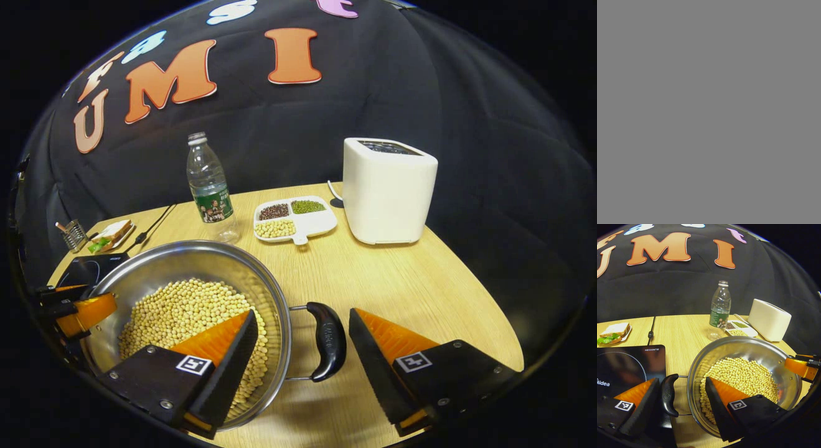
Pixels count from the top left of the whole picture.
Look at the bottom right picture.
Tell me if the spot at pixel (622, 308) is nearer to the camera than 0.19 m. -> Nope.
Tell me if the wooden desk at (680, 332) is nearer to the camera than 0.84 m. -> Yep.
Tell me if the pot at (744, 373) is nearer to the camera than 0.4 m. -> Yep.
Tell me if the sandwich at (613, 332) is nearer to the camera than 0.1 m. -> Nope.
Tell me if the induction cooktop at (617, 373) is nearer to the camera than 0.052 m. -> Nope.
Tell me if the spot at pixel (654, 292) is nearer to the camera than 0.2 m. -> Nope.
